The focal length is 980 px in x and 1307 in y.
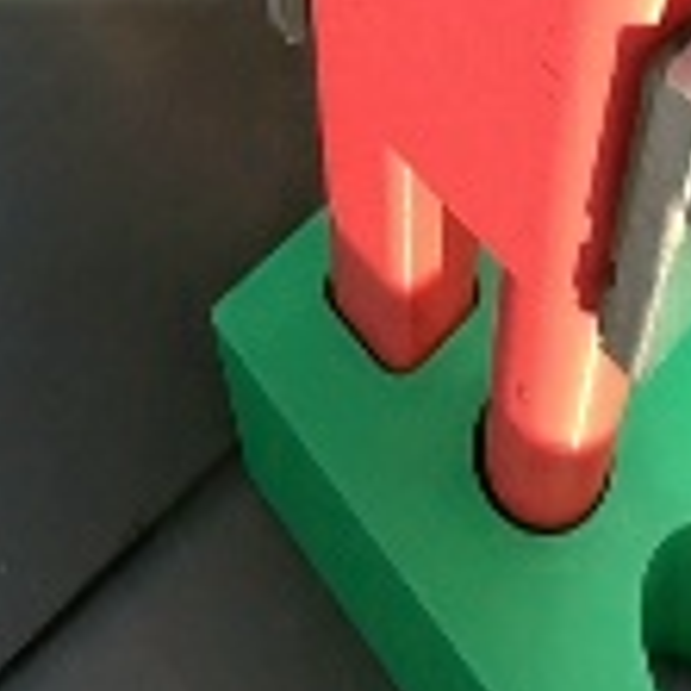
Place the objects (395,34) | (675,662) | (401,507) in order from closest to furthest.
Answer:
(395,34) < (401,507) < (675,662)

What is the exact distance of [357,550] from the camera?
0.631 feet

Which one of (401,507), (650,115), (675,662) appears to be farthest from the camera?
(675,662)

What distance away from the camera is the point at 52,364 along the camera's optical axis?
0.724 ft

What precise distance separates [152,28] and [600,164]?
131 millimetres

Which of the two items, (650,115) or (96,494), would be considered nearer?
(650,115)

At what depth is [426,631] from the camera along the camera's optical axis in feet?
0.59

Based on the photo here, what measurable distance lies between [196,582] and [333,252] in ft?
0.25

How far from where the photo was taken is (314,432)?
18.9 cm

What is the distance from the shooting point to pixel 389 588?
18.5 cm

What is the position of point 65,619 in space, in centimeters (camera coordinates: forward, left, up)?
(23.2, 6.5, -4.8)

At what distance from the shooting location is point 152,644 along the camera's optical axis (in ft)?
0.75

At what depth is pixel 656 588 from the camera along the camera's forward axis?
0.19m

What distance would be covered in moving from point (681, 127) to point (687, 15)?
11 mm

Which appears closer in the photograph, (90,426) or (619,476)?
(619,476)

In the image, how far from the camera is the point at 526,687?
0.17m

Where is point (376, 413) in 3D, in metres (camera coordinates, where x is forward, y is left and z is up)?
(0.190, -0.006, -0.010)

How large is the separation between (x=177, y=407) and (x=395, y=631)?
70 millimetres

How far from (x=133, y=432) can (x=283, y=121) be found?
0.218ft

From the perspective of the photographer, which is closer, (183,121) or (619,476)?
(619,476)

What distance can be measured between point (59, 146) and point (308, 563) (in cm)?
9.1

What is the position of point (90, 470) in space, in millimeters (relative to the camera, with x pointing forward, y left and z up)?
(226, 58, -21)

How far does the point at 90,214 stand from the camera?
22.2 cm
